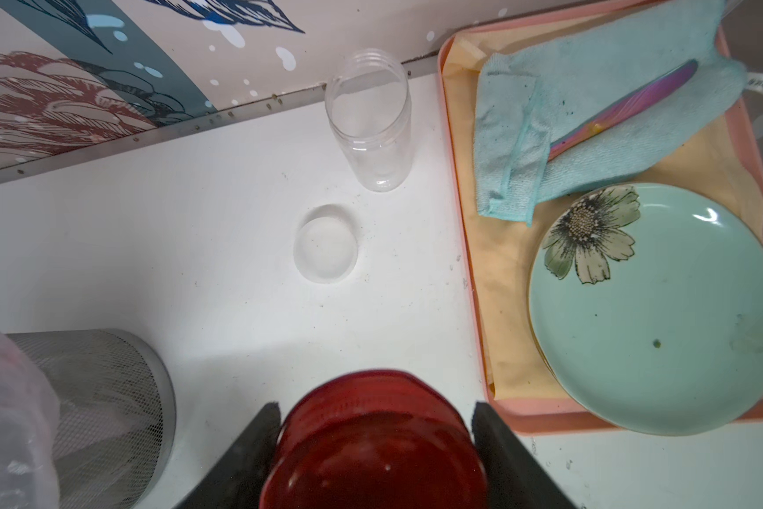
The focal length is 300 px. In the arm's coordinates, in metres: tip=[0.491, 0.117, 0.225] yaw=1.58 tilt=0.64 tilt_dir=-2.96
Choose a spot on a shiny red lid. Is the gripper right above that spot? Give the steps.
Shiny red lid: pixel (375, 467)
Spot straight below the gripper: (376, 418)
Error right in the image ≈ 0.003 m
Error up in the image ≈ -0.002 m
Image right, in the arm's axes = (cos(yaw), sin(yaw)) = (cos(1.58), sin(1.58)) = (-0.009, 1.000)
Image up, in the arm's axes = (-sin(yaw), cos(yaw)) = (-1.000, -0.009)
Move = error right · image right + error up · image up = 0.003 · (-0.009, 1.000) + (-0.002) · (-1.000, -0.009) = (0.002, 0.003) m
Target = tip + move = (0.491, 0.117) + (0.002, 0.003) = (0.493, 0.120) m
Distance to move = √(0.002² + 0.003²) = 0.004 m
Lined up (within 0.02 m)? 0.004 < 0.02, so yes
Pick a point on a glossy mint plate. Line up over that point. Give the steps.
Glossy mint plate: pixel (658, 307)
Spot straight below the gripper: (376, 418)
Error right in the image ≈ 0.230 m
Error up in the image ≈ 0.034 m
Image right, in the arm's axes = (cos(yaw), sin(yaw)) = (cos(1.58), sin(1.58)) = (-0.009, 1.000)
Image up, in the arm's axes = (-sin(yaw), cos(yaw)) = (-1.000, -0.009)
Move = error right · image right + error up · image up = 0.230 · (-0.009, 1.000) + 0.034 · (-1.000, -0.009) = (-0.036, 0.230) m
Target = tip + move = (0.491, 0.117) + (-0.036, 0.230) = (0.455, 0.347) m
Distance to move = √((-0.036)² + 0.230²) = 0.233 m
Lined up already (within 0.02 m)? 0.233 ≥ 0.02, so no
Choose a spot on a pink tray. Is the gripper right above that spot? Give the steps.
Pink tray: pixel (462, 244)
Spot straight below the gripper: (376, 418)
Error right in the image ≈ 0.062 m
Error up in the image ≈ 0.089 m
Image right, in the arm's axes = (cos(yaw), sin(yaw)) = (cos(1.58), sin(1.58)) = (-0.009, 1.000)
Image up, in the arm's axes = (-sin(yaw), cos(yaw)) = (-1.000, -0.009)
Move = error right · image right + error up · image up = 0.062 · (-0.009, 1.000) + 0.089 · (-1.000, -0.009) = (-0.090, 0.061) m
Target = tip + move = (0.491, 0.117) + (-0.090, 0.061) = (0.401, 0.178) m
Distance to move = √((-0.090)² + 0.061²) = 0.109 m
Lined up (within 0.02 m)? 0.109 ≥ 0.02, so no
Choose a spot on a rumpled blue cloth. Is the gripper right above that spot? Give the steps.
Rumpled blue cloth: pixel (589, 107)
Spot straight below the gripper: (376, 418)
Error right in the image ≈ 0.189 m
Error up in the image ≈ 0.215 m
Image right, in the arm's axes = (cos(yaw), sin(yaw)) = (cos(1.58), sin(1.58)) = (-0.009, 1.000)
Image up, in the arm's axes = (-sin(yaw), cos(yaw)) = (-1.000, -0.009)
Move = error right · image right + error up · image up = 0.189 · (-0.009, 1.000) + 0.215 · (-1.000, -0.009) = (-0.217, 0.187) m
Target = tip + move = (0.491, 0.117) + (-0.217, 0.187) = (0.274, 0.304) m
Distance to move = √((-0.217)² + 0.187²) = 0.286 m
Lined up (within 0.02 m)? 0.286 ≥ 0.02, so no
